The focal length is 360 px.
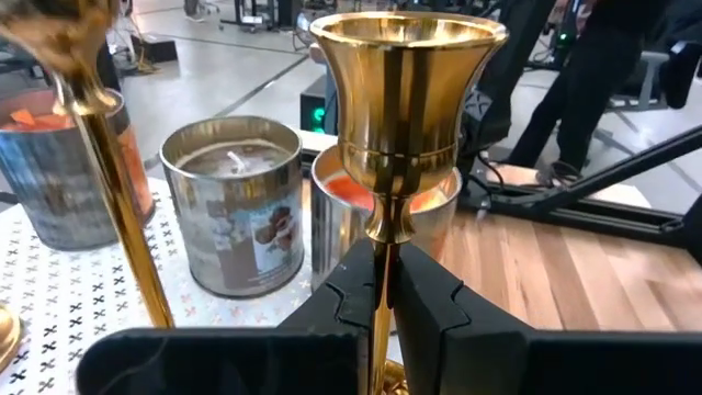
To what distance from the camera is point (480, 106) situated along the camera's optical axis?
1.564 ft

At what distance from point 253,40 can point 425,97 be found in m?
5.386

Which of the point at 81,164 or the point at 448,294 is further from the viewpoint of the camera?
the point at 81,164

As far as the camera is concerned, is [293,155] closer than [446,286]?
No

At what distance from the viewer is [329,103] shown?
5.938 ft

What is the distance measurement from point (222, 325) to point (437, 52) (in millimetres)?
188

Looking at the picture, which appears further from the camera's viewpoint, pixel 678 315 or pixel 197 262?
pixel 678 315

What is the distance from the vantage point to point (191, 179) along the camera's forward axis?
0.171m

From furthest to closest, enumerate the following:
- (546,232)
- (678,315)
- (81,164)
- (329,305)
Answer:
(546,232)
(678,315)
(81,164)
(329,305)

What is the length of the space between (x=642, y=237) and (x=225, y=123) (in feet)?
2.045

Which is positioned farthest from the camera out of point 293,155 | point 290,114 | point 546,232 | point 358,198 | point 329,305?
point 290,114

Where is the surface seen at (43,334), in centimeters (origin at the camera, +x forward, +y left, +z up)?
(19.2, 16.9, -7.3)

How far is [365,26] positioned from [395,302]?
0.073 metres

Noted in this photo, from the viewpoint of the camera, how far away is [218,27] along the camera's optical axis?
199.82 inches

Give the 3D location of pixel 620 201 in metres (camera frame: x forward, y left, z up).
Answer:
(0.624, -0.474, -0.001)

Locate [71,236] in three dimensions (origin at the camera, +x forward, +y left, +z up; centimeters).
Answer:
(23.6, 18.9, -2.4)

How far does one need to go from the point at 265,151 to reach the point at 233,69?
4.066 metres

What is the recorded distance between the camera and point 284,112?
9.737ft

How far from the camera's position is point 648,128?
10.383 ft

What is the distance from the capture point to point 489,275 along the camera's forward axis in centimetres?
46.0

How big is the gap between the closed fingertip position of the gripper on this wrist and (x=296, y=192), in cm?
10.3

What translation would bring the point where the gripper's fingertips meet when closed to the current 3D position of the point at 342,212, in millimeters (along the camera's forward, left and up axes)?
(50, 15, 14)

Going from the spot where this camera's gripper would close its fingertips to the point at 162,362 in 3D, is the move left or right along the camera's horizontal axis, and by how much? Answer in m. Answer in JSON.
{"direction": "left", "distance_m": 0.029}

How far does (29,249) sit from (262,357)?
0.298 m

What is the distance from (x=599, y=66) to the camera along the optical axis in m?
1.583

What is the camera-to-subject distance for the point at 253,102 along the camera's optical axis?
308.6cm

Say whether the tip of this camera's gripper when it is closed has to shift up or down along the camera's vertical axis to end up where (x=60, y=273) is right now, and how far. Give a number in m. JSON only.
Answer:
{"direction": "down", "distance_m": 0.028}
